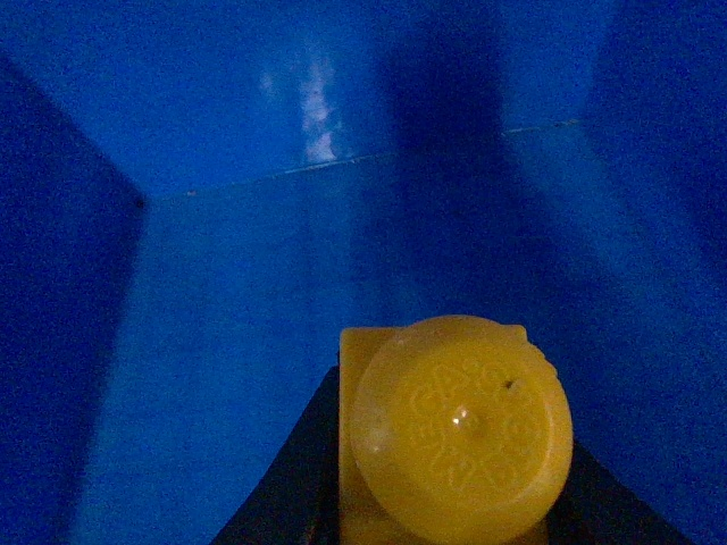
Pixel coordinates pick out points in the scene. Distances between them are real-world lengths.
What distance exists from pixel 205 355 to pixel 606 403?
0.698 ft

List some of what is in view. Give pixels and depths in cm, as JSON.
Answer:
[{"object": "bin", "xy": [342, 227], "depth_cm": 29.2}, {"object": "round-studded yellow block", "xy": [460, 426], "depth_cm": 6.4}]

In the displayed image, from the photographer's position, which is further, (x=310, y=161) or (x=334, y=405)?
(x=310, y=161)

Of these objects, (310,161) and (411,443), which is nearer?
(411,443)

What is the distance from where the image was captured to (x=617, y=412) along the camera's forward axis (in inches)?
8.64

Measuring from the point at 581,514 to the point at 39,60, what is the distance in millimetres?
318

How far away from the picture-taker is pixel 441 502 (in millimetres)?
61

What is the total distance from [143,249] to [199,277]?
5.5cm

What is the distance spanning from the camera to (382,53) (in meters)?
0.264

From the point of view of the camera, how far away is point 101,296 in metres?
0.284

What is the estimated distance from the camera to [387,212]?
29.4 centimetres

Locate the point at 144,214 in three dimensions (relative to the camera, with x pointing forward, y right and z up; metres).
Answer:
(0.329, -0.167, 0.051)

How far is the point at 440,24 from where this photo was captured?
0.252 meters

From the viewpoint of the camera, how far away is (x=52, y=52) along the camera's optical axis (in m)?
0.245

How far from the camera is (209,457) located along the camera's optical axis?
0.772 feet

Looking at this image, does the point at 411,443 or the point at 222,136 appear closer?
the point at 411,443

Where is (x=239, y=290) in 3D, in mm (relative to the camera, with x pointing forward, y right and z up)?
(281, -85, -3)
